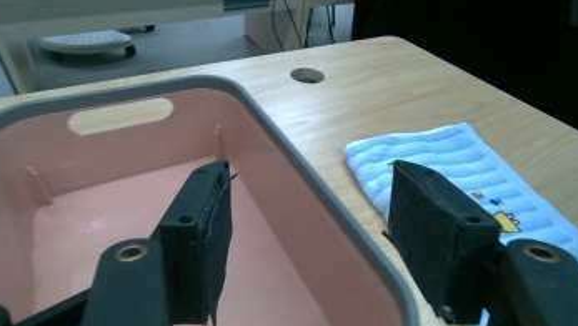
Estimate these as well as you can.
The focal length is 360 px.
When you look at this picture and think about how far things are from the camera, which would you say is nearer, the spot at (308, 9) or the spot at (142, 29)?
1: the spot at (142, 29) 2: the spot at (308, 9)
2
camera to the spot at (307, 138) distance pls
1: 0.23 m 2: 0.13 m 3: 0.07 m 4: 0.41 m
4
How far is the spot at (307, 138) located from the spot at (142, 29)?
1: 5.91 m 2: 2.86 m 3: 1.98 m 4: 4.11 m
3
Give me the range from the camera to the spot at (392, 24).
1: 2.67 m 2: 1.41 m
2
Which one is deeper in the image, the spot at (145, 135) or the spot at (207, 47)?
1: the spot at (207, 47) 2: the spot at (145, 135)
1
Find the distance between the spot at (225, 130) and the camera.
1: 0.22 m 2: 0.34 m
2
